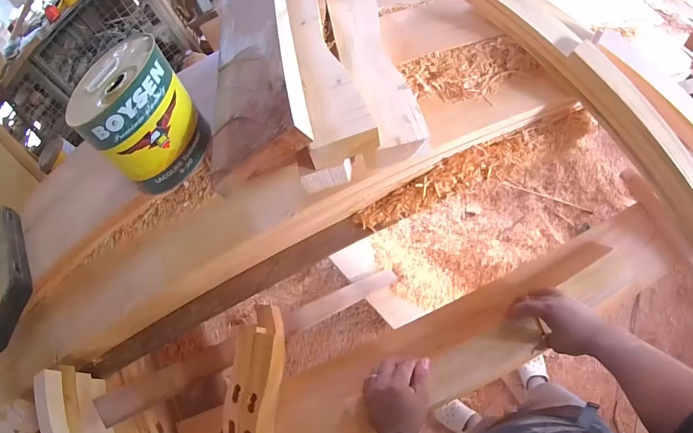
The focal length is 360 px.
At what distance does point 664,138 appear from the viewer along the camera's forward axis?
17.09 inches

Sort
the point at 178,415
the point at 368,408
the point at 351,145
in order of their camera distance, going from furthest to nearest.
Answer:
the point at 178,415 > the point at 368,408 > the point at 351,145

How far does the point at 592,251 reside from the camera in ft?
1.74

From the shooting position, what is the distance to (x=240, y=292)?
0.59 m

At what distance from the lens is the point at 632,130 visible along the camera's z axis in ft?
1.56

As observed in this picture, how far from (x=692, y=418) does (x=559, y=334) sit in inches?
9.76

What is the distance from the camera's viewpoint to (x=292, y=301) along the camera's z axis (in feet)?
4.79

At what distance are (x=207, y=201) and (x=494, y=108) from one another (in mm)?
494

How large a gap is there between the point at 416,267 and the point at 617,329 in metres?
0.94

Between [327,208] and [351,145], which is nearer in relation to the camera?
[351,145]

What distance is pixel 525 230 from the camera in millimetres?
1304

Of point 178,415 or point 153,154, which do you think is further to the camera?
point 178,415

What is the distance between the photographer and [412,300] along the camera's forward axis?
116.7cm

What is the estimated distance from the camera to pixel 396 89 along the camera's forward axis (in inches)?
19.29

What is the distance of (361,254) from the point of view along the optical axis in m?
1.23

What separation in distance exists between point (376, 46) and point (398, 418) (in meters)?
0.57

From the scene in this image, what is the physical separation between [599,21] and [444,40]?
424mm

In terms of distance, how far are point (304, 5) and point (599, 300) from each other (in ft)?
2.31

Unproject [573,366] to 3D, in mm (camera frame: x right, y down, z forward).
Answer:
(895, 604, 1161)

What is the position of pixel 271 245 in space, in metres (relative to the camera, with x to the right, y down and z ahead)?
(-0.119, 0.043, 0.564)

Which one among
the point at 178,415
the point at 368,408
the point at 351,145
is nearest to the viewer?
the point at 351,145

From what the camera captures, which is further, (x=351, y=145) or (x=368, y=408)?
(x=368, y=408)

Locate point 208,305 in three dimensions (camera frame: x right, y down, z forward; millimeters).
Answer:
(-244, 143, 582)
